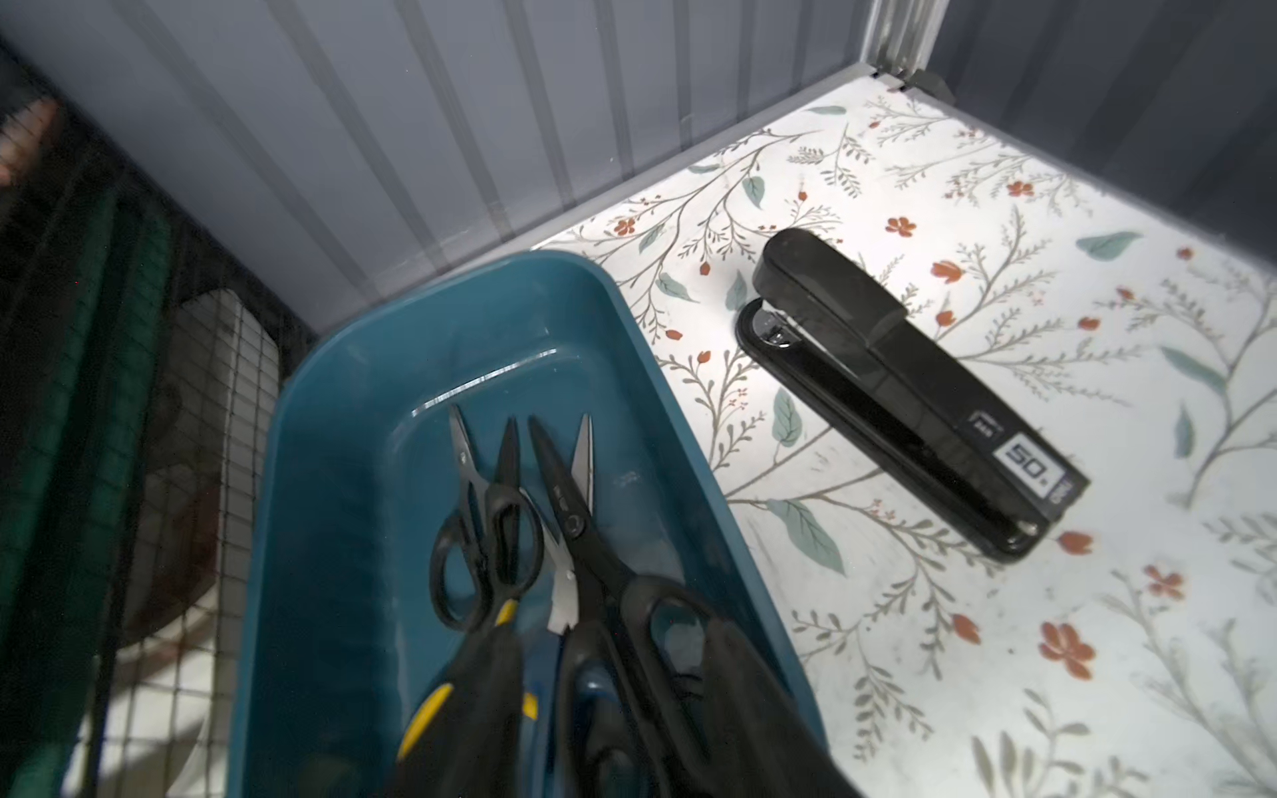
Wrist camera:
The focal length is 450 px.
Check whether the black stapler measures more than 7.4 centimetres from side to side. Answer yes or no.
Answer: No
Need depth of the black stapler from the camera. [cm]
Answer: I'd say 19.5 centimetres.
